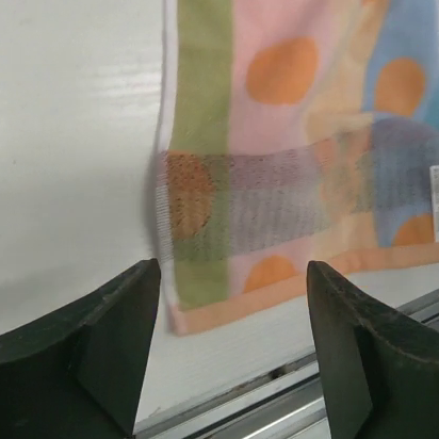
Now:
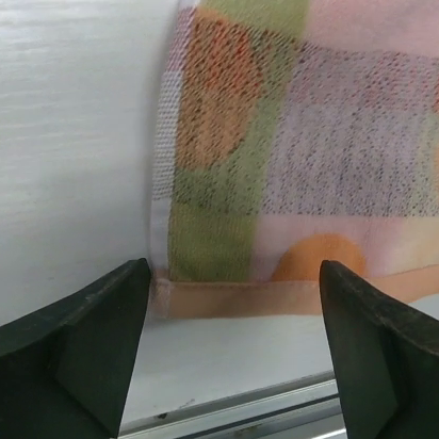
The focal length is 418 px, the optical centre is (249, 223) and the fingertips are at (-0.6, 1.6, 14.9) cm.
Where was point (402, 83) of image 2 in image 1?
[301, 165]
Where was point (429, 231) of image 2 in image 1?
[328, 236]
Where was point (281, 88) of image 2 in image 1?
[225, 183]
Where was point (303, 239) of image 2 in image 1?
[256, 264]
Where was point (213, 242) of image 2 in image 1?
[203, 280]
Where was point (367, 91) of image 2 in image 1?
[283, 176]
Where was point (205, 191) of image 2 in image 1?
[192, 251]
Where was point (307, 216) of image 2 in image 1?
[257, 251]
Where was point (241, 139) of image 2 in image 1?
[208, 216]
